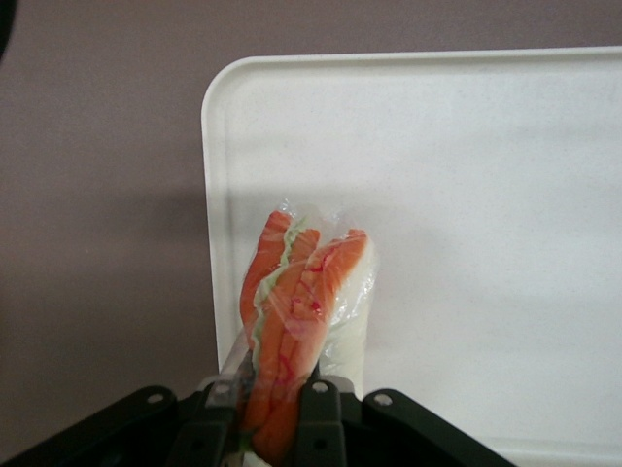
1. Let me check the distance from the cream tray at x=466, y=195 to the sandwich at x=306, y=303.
14.0 centimeters
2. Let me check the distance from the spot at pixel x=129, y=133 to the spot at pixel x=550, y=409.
33.4 centimeters
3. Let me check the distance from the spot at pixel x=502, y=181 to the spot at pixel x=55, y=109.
28.6 centimeters
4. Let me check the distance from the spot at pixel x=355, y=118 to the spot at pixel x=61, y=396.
30.3 centimeters
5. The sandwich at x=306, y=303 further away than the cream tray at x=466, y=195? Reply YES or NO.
NO
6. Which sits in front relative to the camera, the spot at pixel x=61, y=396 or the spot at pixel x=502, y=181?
the spot at pixel x=502, y=181
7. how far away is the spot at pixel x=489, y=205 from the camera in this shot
22.9 centimeters
